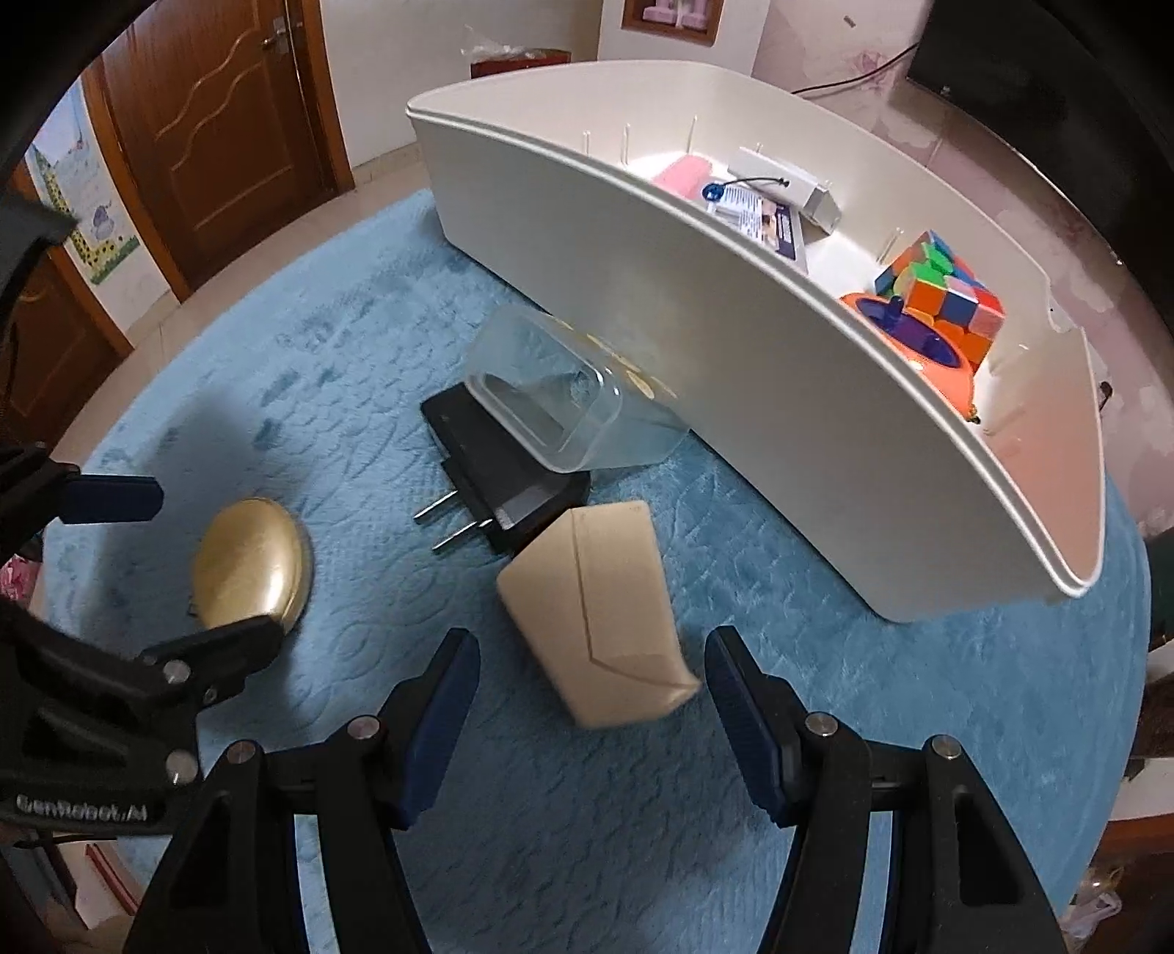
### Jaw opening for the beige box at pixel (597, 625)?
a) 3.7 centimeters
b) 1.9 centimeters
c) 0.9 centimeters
a) 3.7 centimeters

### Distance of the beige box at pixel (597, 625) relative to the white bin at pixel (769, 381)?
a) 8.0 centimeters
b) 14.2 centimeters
a) 8.0 centimeters

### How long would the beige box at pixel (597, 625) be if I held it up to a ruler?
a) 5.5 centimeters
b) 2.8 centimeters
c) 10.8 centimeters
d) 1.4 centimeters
a) 5.5 centimeters

